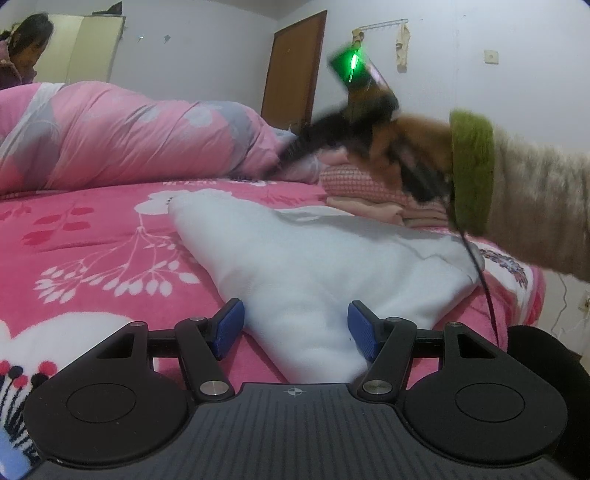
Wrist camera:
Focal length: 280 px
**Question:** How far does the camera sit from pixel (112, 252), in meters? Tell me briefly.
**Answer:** Along the camera's viewing axis, pixel (112, 252) is 0.232 m out.

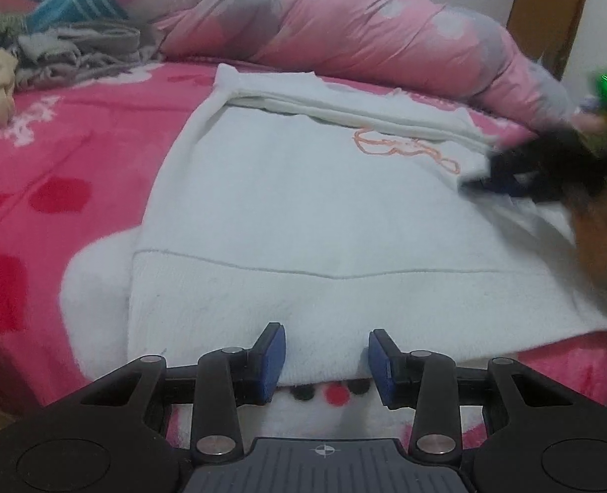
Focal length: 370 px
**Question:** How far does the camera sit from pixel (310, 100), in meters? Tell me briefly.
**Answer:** Along the camera's viewing axis, pixel (310, 100) is 0.447 m out.

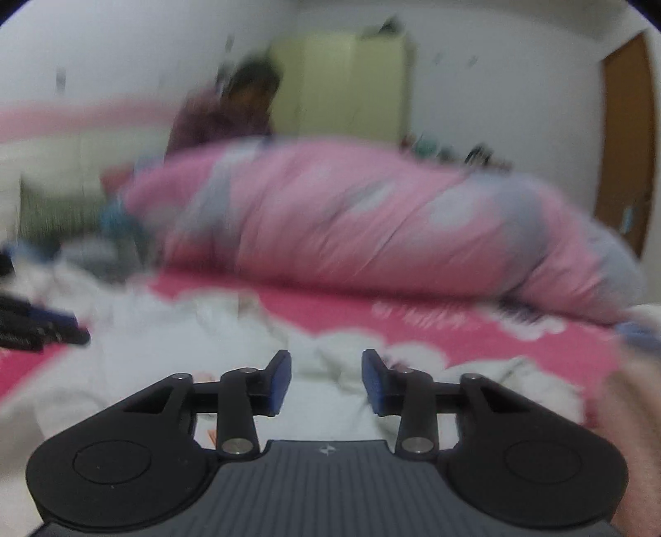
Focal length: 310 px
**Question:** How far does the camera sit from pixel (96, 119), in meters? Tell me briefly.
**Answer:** Along the camera's viewing axis, pixel (96, 119) is 0.893 m out.

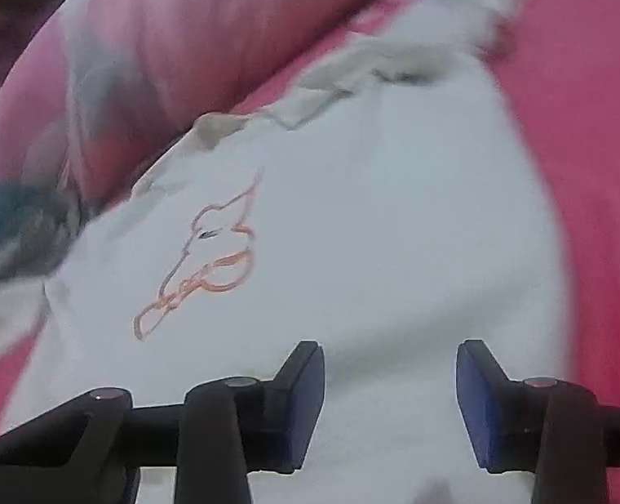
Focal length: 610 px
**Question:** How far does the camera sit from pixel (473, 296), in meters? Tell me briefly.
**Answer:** Along the camera's viewing axis, pixel (473, 296) is 0.239 m out.

